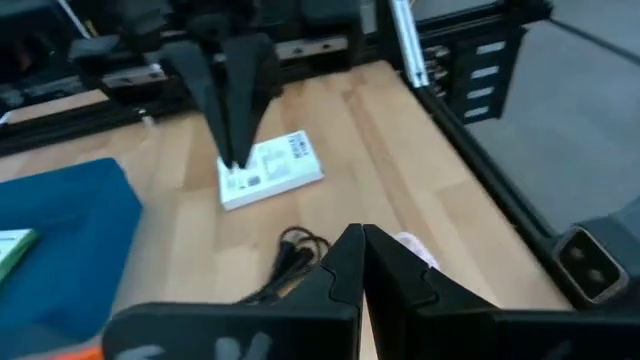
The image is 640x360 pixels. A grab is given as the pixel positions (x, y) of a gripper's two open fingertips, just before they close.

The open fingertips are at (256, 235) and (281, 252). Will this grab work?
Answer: No

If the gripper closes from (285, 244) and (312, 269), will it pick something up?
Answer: Yes

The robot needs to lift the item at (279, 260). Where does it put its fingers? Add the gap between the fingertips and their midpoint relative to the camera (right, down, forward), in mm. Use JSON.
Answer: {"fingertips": [[259, 254], [313, 292]], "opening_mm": 69, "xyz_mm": [-35, 81, 295]}

